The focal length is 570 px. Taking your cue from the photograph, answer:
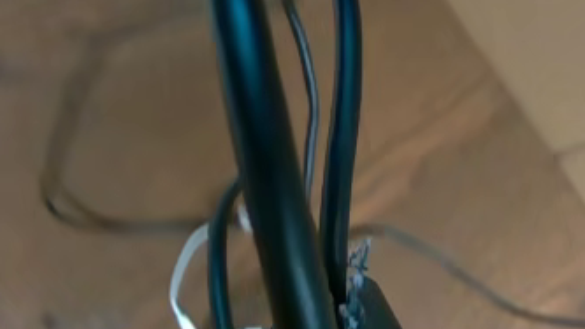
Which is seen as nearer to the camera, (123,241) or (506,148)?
(123,241)

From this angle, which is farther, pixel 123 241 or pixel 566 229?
pixel 566 229

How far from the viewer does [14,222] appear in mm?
456

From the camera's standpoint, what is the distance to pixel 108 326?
45.3cm

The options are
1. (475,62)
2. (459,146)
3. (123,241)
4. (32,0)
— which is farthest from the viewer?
(475,62)

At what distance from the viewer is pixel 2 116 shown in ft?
1.56

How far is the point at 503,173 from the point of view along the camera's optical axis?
600 mm

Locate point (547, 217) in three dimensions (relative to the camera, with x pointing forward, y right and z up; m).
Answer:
(0.599, 0.273, -0.056)

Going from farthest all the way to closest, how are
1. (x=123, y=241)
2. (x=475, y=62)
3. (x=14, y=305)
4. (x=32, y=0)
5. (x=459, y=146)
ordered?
(x=475, y=62)
(x=459, y=146)
(x=32, y=0)
(x=123, y=241)
(x=14, y=305)

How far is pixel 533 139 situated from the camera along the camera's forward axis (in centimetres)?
62.5

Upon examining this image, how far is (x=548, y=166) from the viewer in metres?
0.62

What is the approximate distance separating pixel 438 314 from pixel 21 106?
40.9 cm

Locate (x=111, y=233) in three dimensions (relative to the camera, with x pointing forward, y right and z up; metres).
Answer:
(0.474, -0.145, -0.055)

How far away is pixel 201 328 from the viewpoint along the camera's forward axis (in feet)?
1.55

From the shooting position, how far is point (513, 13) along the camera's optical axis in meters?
0.58

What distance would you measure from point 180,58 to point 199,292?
213 millimetres

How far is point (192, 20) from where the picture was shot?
1.802ft

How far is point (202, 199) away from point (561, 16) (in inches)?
15.05

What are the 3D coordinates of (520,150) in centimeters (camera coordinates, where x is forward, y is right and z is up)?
(61.6, 25.3, 1.6)

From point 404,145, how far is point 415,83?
0.242 feet

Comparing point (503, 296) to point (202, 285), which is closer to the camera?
point (202, 285)

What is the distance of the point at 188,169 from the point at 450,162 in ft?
0.87

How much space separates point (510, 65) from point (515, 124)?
65 mm
